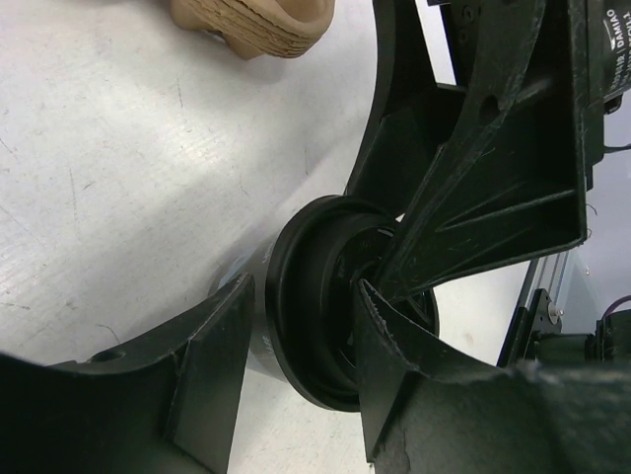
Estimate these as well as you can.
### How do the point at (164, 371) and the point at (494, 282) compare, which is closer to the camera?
point at (164, 371)

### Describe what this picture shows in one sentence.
Dark gripper fingers reach around a round black-rimmed object lying on a scratched pale surface, with black robot hardware on the right and part of a tan object at the top.

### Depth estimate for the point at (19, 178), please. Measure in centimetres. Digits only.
17.3

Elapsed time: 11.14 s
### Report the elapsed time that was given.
The elapsed time is 11.14 s.

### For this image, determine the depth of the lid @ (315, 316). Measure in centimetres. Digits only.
13.4

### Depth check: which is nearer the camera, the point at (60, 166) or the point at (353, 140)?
point at (60, 166)

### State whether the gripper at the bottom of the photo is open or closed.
Partly open

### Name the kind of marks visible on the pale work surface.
Scratches and scuffs

